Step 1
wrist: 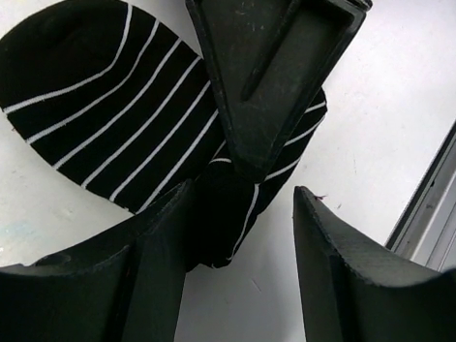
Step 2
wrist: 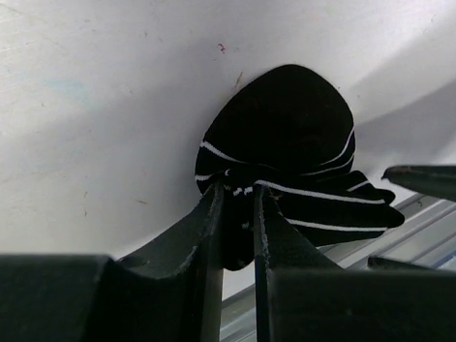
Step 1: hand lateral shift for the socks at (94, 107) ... 6.2 centimetres left
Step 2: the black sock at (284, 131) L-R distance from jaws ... 1.6 centimetres right
